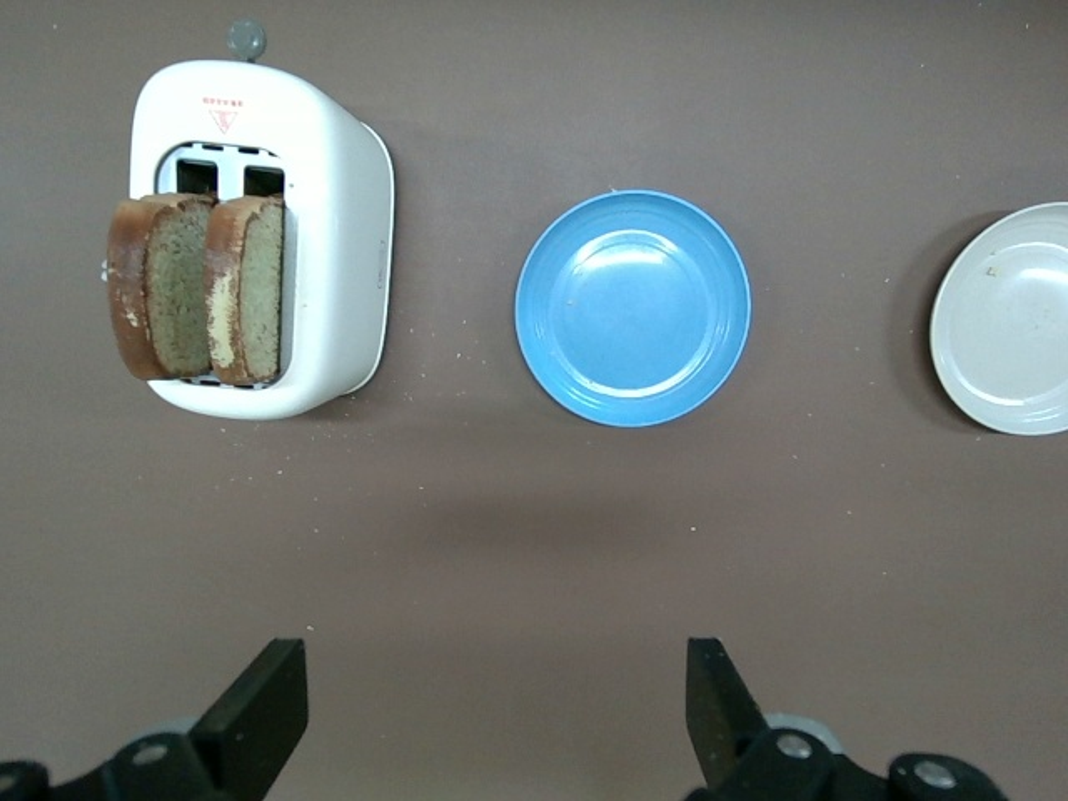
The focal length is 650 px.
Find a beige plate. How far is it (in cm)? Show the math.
Location: (1010, 317)
Edge pixels: (998, 221), (998, 431)
Apparent size = 431 - 221 = 210 px
Actual size ≈ 18.0 cm
Depth = focal length · actual size / apparent size = 650 · 18.0 / 210 = 55.7 cm
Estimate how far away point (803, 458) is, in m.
0.592
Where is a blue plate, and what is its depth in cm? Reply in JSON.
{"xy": [633, 306], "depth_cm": 56.0}
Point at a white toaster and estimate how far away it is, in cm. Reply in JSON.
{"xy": [342, 201], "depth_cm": 41.2}
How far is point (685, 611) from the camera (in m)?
0.621
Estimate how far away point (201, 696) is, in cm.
63.7
